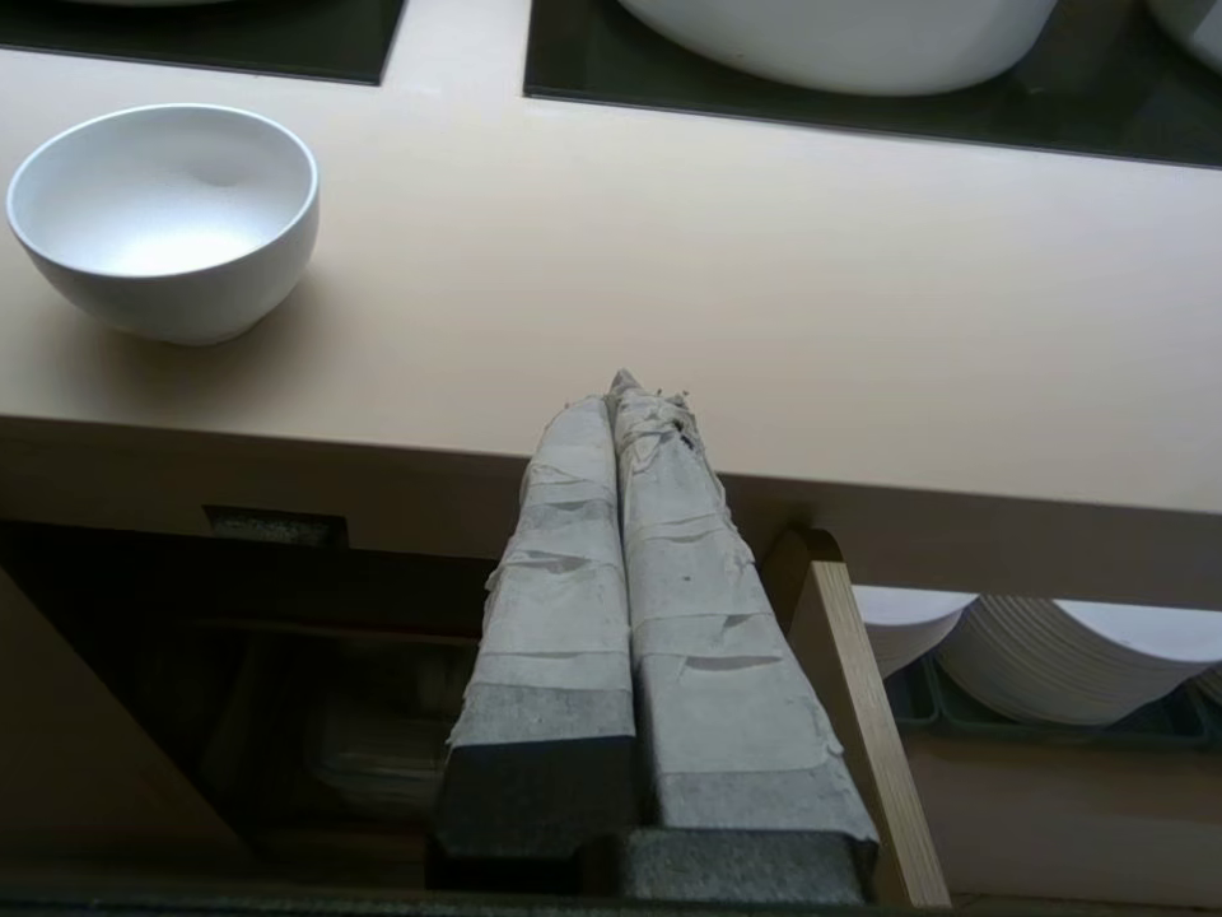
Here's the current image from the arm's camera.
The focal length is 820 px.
Side to side, the width of the bowl at 161,201 is about 11.0 cm.
Relative to the camera, the bowl at 161,201 sits at a depth of 36.3 cm.
